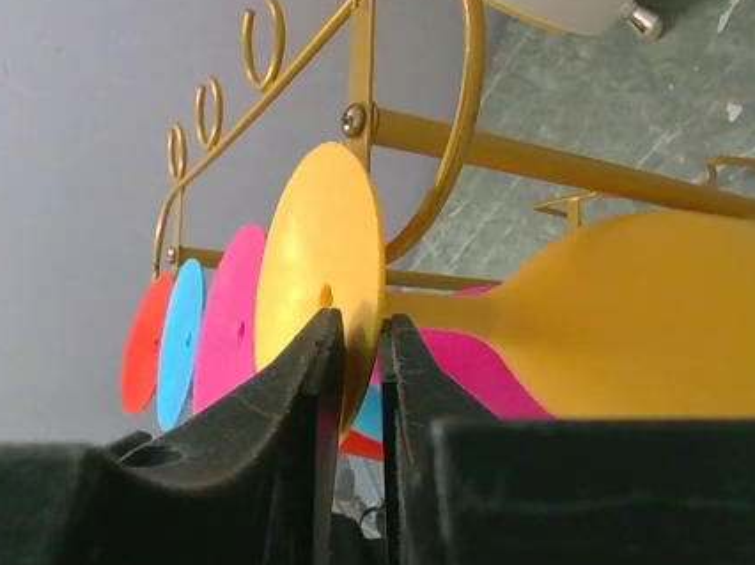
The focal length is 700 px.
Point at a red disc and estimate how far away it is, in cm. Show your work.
Position in the image: (142, 349)
Edge pixels: (133, 413), (155, 280)
Apparent span = sqrt((155 - 133)^2 + (413 - 280)^2) = 135 px
True span: about 7.3 cm
Depth = focal length * true span / apparent span = 700 * 7.3 / 135 = 37.9 cm
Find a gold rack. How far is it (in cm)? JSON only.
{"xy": [371, 126], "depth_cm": 17.8}
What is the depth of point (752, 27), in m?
0.47
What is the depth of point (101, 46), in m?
0.65
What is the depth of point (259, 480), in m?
0.06
